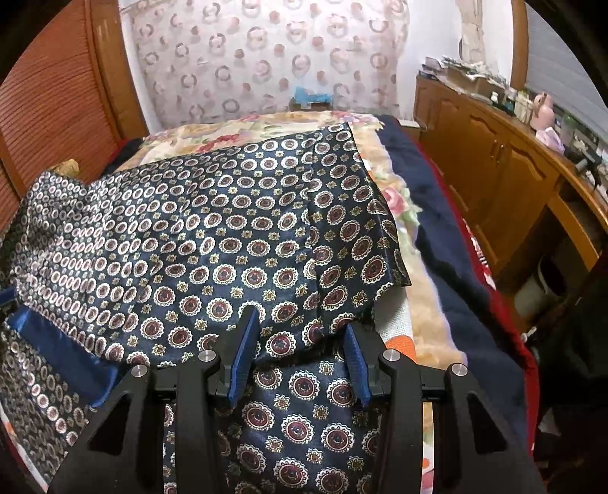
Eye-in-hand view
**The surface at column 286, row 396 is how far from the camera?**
Approximately 9.8 centimeters.

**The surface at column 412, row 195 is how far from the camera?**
Approximately 60.8 centimeters.

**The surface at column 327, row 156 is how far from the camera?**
Approximately 19.6 centimeters.

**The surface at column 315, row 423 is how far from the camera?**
Approximately 8.8 centimeters.

